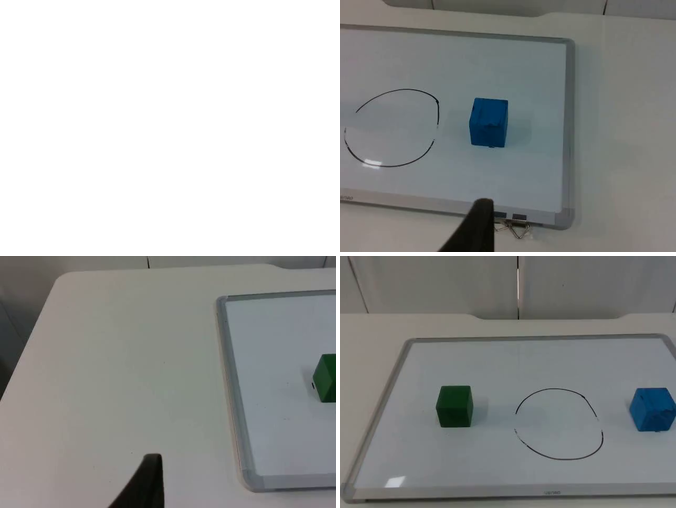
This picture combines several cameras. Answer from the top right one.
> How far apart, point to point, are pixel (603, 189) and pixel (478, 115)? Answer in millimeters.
That's roughly 193mm.
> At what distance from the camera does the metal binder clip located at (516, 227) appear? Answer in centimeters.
39.0cm.
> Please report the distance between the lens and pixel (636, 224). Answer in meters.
The depth is 0.391m.
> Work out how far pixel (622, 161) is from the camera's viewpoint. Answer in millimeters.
The depth is 449mm.
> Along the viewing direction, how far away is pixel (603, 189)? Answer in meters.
Pixel (603, 189) sits about 0.422m away.
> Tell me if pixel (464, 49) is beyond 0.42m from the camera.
Yes
